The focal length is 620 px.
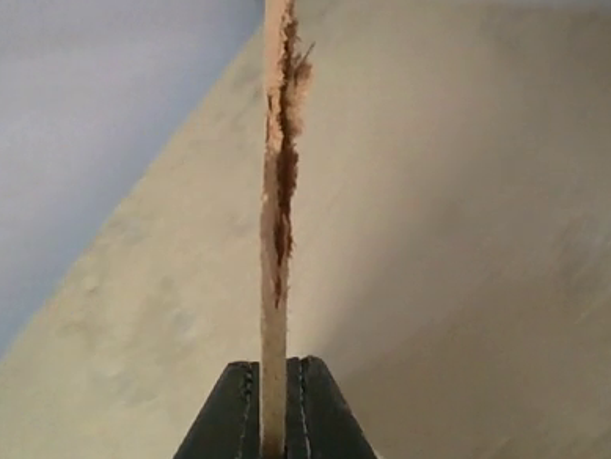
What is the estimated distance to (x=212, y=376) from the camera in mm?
478

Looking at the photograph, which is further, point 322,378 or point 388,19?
point 388,19

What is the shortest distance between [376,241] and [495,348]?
0.120m

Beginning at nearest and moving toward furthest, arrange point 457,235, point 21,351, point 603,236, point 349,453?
point 349,453, point 603,236, point 457,235, point 21,351

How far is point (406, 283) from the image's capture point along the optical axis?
1.387 feet

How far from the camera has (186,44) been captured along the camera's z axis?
700mm

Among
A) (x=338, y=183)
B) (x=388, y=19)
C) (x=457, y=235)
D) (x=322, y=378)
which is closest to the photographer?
(x=322, y=378)

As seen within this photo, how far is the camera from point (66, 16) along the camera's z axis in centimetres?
60.8

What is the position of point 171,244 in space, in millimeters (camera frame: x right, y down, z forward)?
(-129, 14, 590)

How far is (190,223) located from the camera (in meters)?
0.590

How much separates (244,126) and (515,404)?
38.2 centimetres

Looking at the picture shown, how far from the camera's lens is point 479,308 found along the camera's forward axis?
1.263 ft

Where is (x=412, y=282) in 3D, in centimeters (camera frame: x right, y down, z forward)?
(7.1, 3.5, 42.0)

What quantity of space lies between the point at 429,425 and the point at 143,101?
491mm

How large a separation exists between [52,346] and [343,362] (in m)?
0.347

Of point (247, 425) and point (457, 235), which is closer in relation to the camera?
point (247, 425)

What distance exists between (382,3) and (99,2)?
0.295 m

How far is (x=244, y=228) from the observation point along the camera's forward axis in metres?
0.544

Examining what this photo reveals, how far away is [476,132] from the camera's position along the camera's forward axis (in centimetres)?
45.2

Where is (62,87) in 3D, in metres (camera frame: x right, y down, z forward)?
(-0.260, -0.151, 0.633)

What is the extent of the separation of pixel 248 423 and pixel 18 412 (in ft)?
2.003

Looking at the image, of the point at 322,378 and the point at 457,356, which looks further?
the point at 457,356

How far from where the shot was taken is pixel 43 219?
0.673 metres
